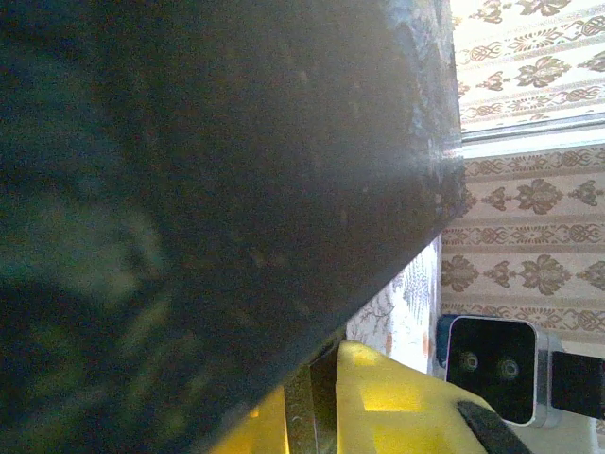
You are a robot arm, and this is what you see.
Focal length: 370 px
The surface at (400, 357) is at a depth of 0.36 metres.
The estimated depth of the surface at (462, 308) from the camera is 0.64 metres.
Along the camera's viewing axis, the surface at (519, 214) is 0.65 metres out.
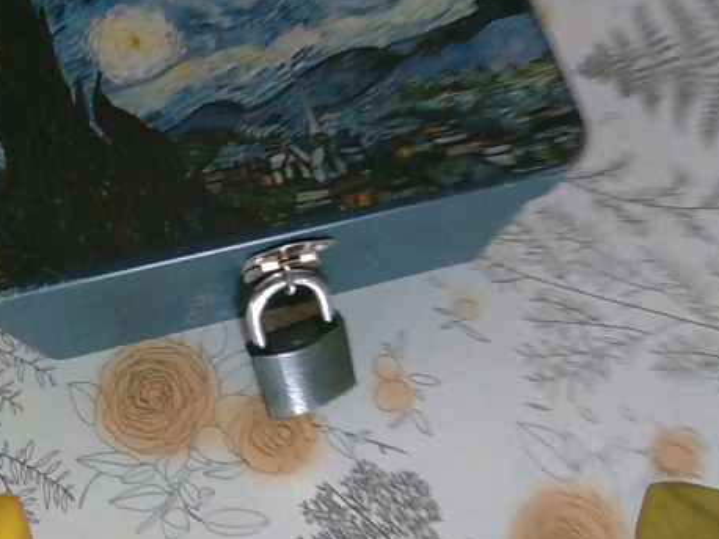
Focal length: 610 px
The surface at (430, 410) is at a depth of 0.21 metres.
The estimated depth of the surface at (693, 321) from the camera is 0.24 metres.
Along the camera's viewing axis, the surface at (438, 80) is 0.17 metres out.
